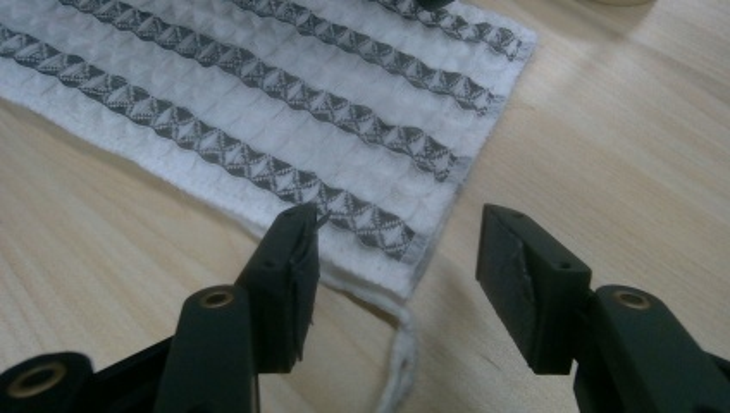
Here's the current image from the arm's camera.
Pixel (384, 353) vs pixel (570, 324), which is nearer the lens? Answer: pixel (570, 324)
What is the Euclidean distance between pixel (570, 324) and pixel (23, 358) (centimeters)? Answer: about 14.1 centimetres
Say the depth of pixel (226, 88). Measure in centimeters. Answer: about 14.8 centimetres
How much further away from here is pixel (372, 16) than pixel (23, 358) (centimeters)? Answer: about 6.5 centimetres
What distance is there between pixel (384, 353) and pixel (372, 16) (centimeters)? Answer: about 14.4 centimetres
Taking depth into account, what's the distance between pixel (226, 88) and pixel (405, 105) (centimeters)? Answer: about 7.2 centimetres
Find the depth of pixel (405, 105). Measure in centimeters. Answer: about 14.9 centimetres
